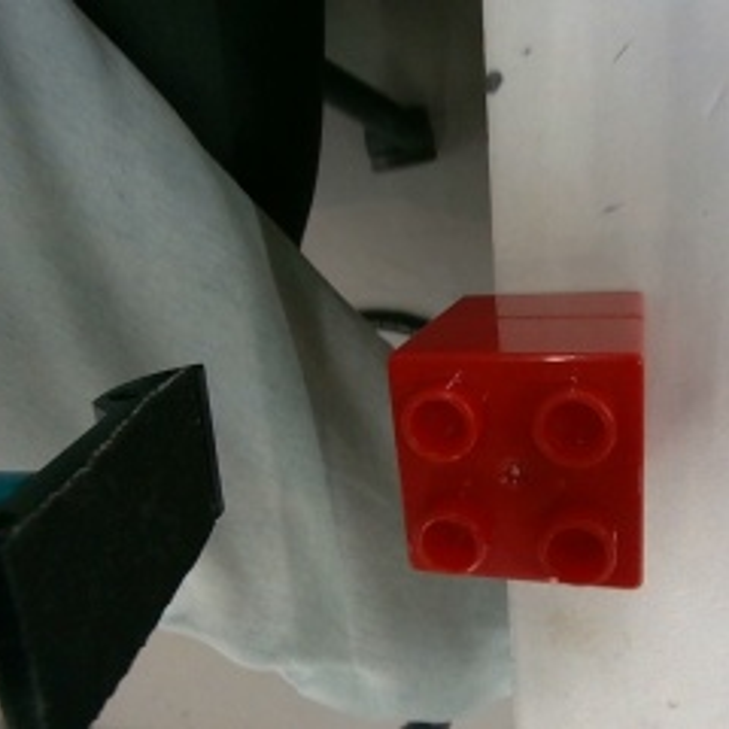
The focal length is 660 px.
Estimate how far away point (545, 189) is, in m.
0.107
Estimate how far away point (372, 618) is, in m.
0.244
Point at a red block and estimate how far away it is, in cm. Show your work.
Pixel: (514, 378)
Endpoints: (396, 438), (642, 438)
Size in the image = 642 - 396 = 246 px
Physical size ≈ 3.0 cm
Depth = focal length · physical size / size in the image = 660 · 3.0 / 246 = 8.0 cm
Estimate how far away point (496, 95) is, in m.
0.105
